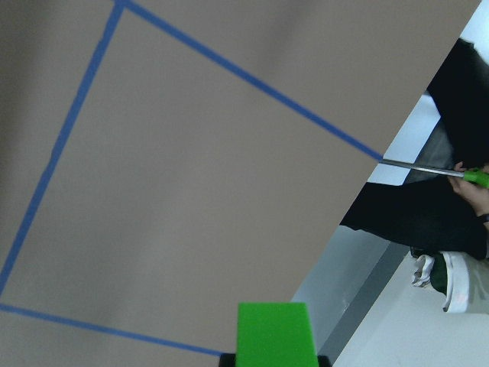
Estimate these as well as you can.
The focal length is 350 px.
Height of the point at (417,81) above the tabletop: 0 mm
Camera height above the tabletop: 429 mm
